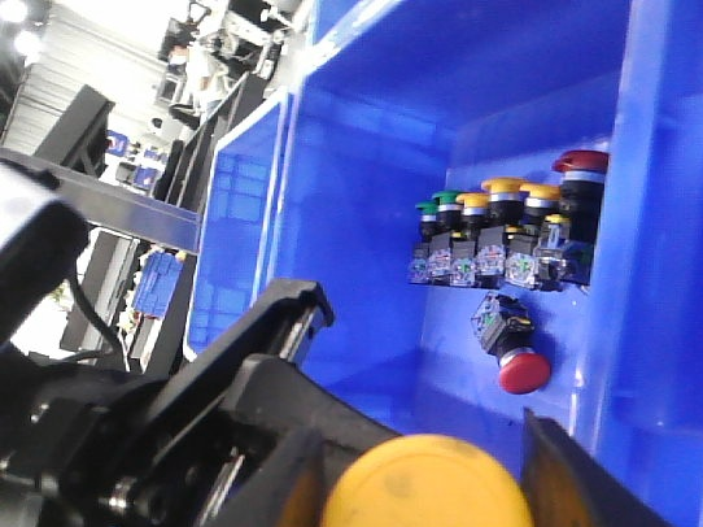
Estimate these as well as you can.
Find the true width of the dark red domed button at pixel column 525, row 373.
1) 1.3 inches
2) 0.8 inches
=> 1) 1.3 inches
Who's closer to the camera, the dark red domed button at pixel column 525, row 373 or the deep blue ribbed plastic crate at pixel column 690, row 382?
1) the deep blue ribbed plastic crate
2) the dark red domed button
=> 1) the deep blue ribbed plastic crate
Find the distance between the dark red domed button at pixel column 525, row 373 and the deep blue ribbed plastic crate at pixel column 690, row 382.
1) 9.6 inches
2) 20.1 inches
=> 1) 9.6 inches
